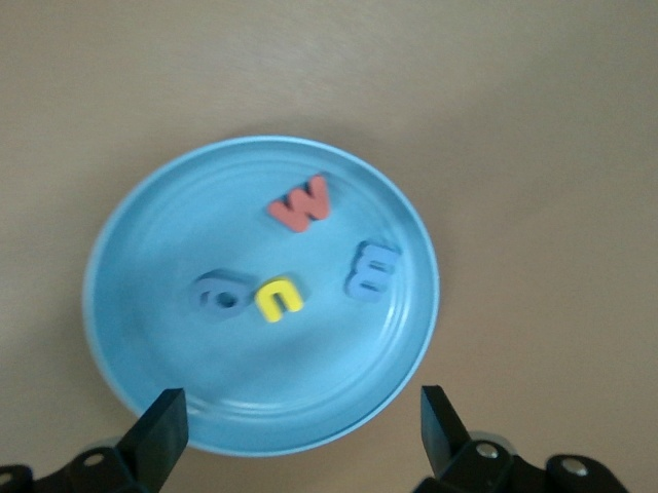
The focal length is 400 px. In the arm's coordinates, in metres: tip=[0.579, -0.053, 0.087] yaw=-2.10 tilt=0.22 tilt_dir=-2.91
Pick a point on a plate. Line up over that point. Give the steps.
Plate: at (261, 279)
Spot straight below the gripper: (290, 308)
Error right in the picture ≈ -0.017 m
Error up in the picture ≈ 0.018 m
Picture right, in the arm's axes = (cos(yaw), sin(yaw)) = (cos(-2.10), sin(-2.10)) = (-0.505, -0.863)
Picture up, in the arm's axes = (-sin(yaw), cos(yaw)) = (0.863, -0.505)
Move = error right * picture right + error up * picture up = -0.017 * (-0.505, -0.863) + 0.018 * (0.863, -0.505) = (0.024, 0.006) m
Target = tip + move = (0.579, -0.053) + (0.024, 0.006) = (0.603, -0.047) m
Length of the move = sqrt(0.024^2 + 0.006^2) = 0.025 m
Lined up before moving (within 0.02 m)? 0.025 >= 0.02, so no
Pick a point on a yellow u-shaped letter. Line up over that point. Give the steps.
Yellow u-shaped letter: at (280, 287)
Spot straight below the gripper: (290, 308)
Error right in the picture ≈ -0.006 m
Error up in the picture ≈ 0.015 m
Picture right, in the arm's axes = (cos(yaw), sin(yaw)) = (cos(-2.10), sin(-2.10)) = (-0.505, -0.863)
Picture up, in the arm's axes = (-sin(yaw), cos(yaw)) = (0.863, -0.505)
Move = error right * picture right + error up * picture up = -0.006 * (-0.505, -0.863) + 0.015 * (0.863, -0.505) = (0.016, -0.002) m
Target = tip + move = (0.579, -0.053) + (0.016, -0.002) = (0.595, -0.055) m
Length of the move = sqrt(0.016^2 + (-0.002)^2) = 0.016 m
Lined up before moving (within 0.02 m)? 0.016 < 0.02, so yes
